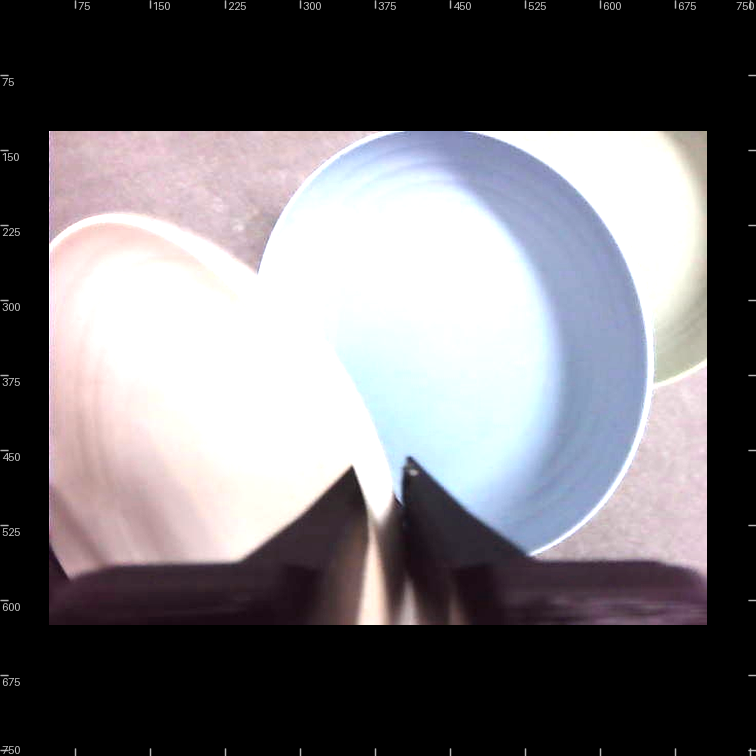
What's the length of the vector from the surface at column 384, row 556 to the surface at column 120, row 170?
about 0.404 metres
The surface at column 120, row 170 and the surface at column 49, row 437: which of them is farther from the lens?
the surface at column 120, row 170
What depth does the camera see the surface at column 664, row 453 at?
about 0.358 metres
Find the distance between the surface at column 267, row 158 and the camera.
about 0.416 metres
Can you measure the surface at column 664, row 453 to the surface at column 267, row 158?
about 0.409 metres
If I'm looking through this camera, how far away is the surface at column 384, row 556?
about 0.112 metres
